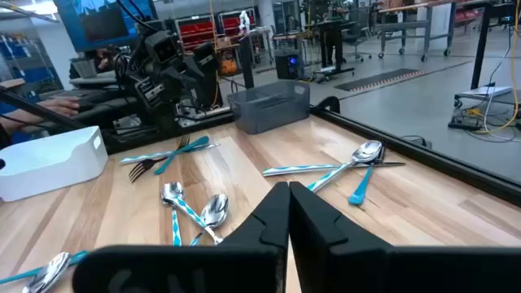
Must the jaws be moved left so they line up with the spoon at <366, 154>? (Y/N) N
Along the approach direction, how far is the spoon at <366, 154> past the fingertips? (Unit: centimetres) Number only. 31.4
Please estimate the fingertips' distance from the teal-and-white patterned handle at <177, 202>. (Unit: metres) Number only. 0.331
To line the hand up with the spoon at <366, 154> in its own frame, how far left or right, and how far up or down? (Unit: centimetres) 16.0 right / 11.1 down
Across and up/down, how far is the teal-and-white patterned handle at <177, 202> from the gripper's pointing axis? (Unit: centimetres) 14.3 left / 16.4 down
